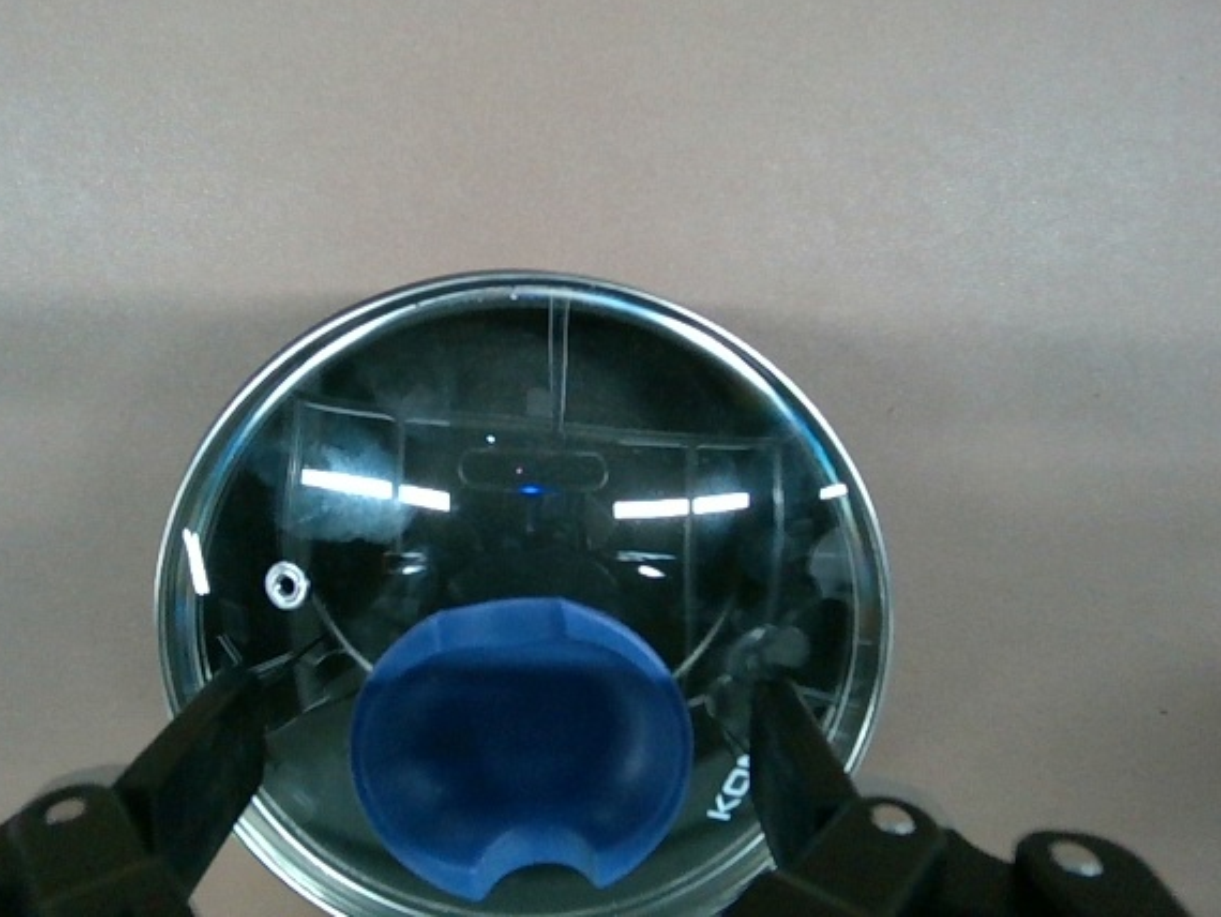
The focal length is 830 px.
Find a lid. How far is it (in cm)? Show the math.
Pixel: (478, 440)
Opposite edges: (157, 596), (885, 591)
Size in the image = √((885 − 157)² + (596 − 591)²) = 728 px
Physical size ≈ 16.9 cm
Depth = focal length × physical size ÷ size in the image = 830 × 16.9 ÷ 728 = 19.3 cm
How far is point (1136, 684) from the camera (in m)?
0.286
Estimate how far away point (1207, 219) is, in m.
0.262
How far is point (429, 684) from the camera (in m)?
0.145
